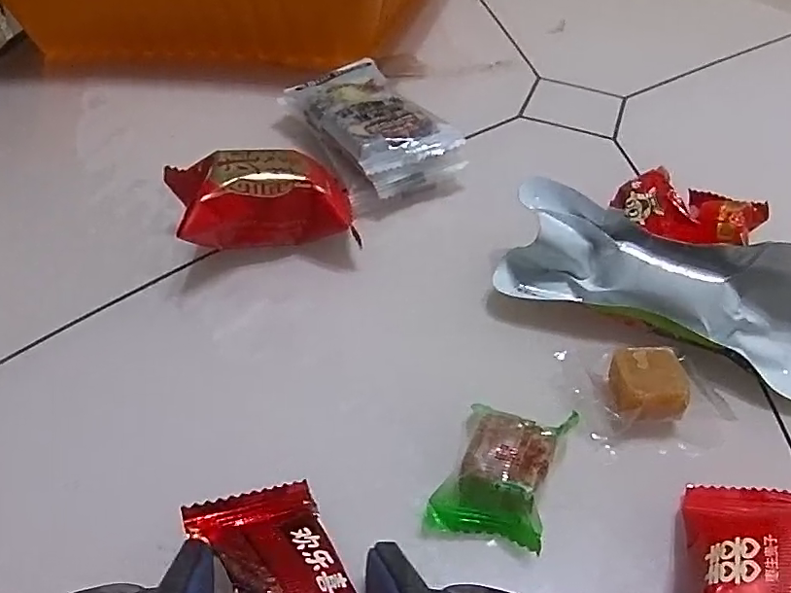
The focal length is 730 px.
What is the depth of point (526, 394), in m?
0.207
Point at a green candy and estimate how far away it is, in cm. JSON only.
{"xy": [497, 481], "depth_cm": 17.2}
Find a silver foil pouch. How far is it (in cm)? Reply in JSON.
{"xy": [670, 282], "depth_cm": 19.9}
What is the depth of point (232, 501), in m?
0.171
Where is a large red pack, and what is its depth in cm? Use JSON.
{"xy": [266, 197], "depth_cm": 23.7}
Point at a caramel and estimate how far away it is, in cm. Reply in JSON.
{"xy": [647, 379], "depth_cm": 18.7}
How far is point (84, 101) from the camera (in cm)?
36.5
